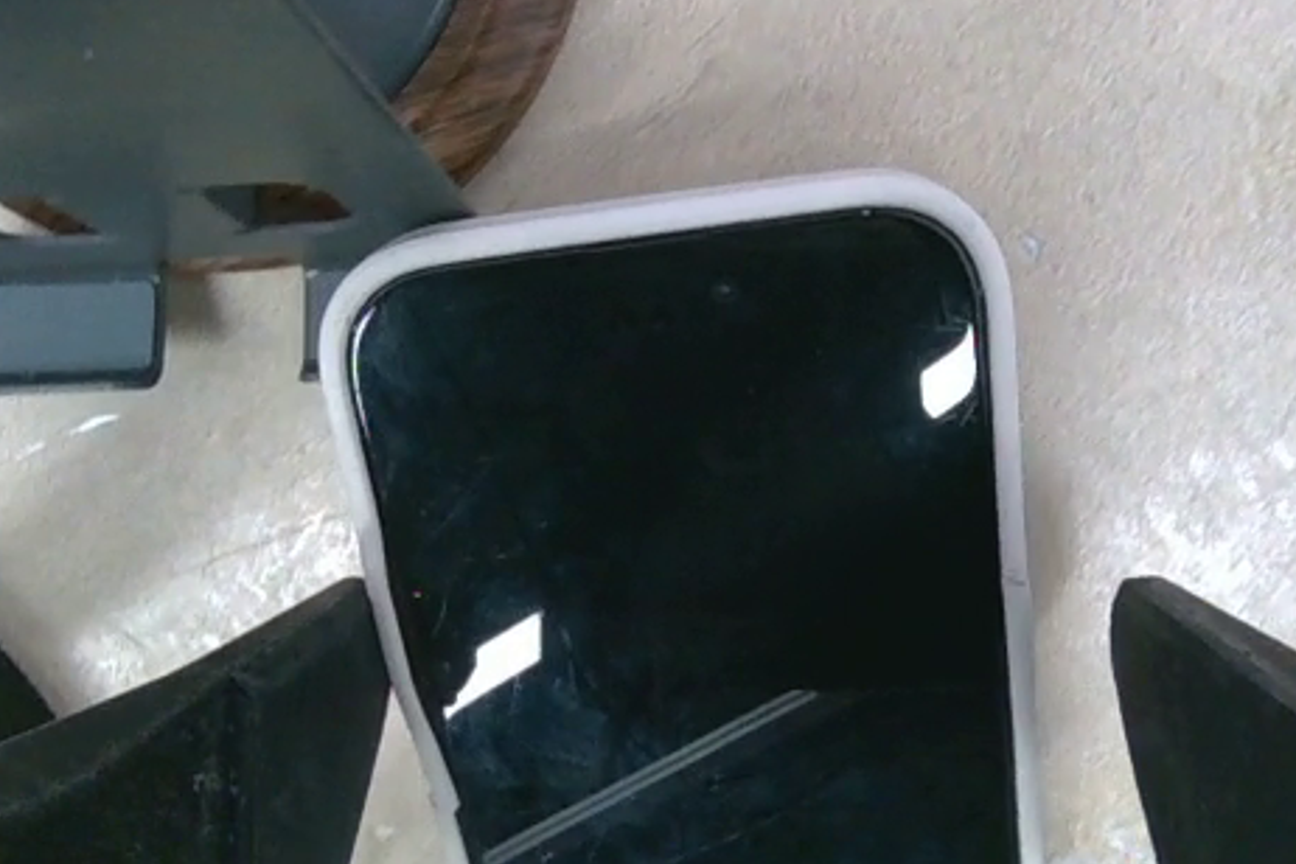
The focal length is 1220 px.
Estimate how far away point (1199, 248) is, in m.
0.156
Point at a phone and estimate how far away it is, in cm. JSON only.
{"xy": [671, 391], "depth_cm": 13.6}
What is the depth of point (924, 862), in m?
0.158
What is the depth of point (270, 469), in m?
0.163
